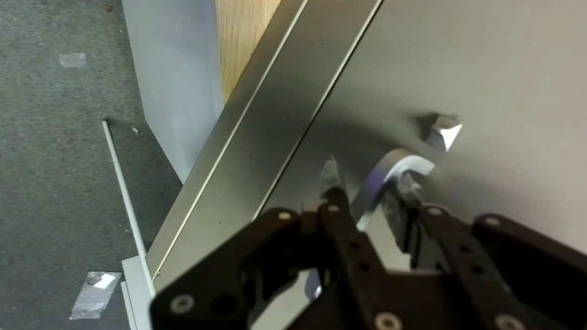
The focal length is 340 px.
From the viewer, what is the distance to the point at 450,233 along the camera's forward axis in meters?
0.11

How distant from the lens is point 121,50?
104.3 cm

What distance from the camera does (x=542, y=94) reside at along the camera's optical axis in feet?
0.53

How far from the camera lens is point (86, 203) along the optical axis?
47.33 inches

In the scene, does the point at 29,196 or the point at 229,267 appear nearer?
the point at 229,267

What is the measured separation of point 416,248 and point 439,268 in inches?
1.19

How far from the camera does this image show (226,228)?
0.29m

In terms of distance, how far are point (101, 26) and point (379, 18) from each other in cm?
102.2

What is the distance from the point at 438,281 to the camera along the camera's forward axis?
9.3cm

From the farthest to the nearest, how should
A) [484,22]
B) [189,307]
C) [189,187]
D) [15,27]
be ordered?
1. [15,27]
2. [189,187]
3. [484,22]
4. [189,307]

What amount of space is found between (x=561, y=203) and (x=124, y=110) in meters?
1.20

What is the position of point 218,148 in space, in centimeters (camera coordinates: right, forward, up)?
(-7.2, 32.7, 1.6)

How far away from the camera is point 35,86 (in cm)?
96.5

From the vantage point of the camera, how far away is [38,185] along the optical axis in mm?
1093

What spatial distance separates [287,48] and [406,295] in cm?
24.4

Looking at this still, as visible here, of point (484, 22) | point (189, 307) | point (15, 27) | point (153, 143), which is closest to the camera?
point (189, 307)

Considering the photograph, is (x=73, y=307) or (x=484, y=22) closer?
(x=484, y=22)

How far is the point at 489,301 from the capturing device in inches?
2.94

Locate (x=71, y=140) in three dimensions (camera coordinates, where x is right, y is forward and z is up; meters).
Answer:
(-0.701, 1.078, 0.077)

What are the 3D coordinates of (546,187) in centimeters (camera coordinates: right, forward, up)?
(11.4, 15.3, -1.0)

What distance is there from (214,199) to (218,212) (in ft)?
0.05

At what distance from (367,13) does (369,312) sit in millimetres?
216

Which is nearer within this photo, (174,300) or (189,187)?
(174,300)
